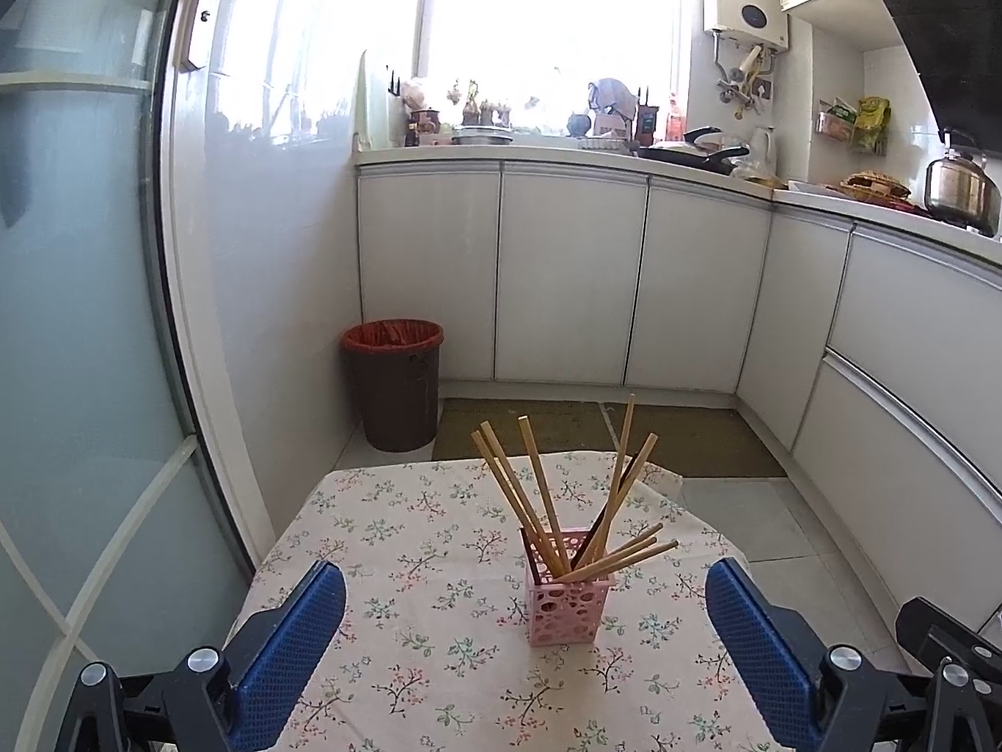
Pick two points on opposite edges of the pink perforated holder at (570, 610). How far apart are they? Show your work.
Physical size ≈ 7.6 cm
Edge pixels: (526, 589), (613, 584)
Apparent size = √((613 − 526)² + (589 − 584)²) = 87 px
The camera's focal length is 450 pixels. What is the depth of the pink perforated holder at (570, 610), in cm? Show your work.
Depth = focal length × physical size ÷ apparent size = 450 × 7.6 ÷ 87 = 39.3 cm
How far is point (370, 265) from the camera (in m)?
1.171
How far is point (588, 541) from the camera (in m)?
0.434
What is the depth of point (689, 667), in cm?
40.4
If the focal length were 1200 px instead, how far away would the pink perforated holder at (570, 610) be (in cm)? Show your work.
Depth = focal length × physical size ÷ apparent size = 1200 × 7.6 ÷ 87 = 104.8 cm
